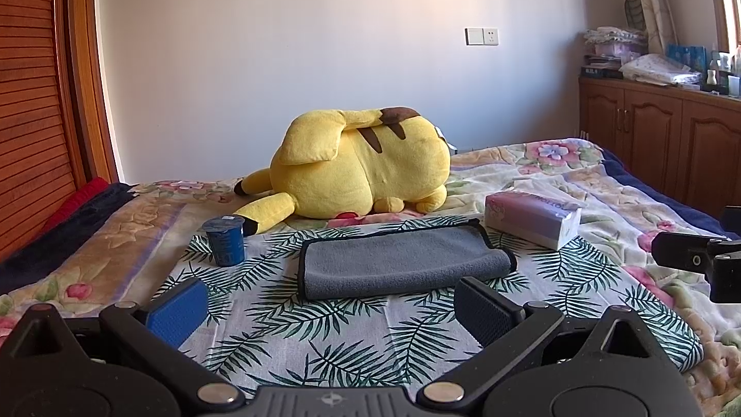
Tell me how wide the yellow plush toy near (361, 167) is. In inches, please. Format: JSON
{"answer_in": 8.1}

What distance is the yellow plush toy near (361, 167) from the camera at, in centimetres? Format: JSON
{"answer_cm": 75.4}

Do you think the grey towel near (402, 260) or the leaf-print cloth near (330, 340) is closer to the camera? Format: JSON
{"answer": "leaf-print cloth"}

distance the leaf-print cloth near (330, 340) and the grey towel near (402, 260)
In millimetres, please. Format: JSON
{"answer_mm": 180}

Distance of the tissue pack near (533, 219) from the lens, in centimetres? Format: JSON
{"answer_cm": 53.2}

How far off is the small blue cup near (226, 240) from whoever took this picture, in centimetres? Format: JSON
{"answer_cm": 54.9}

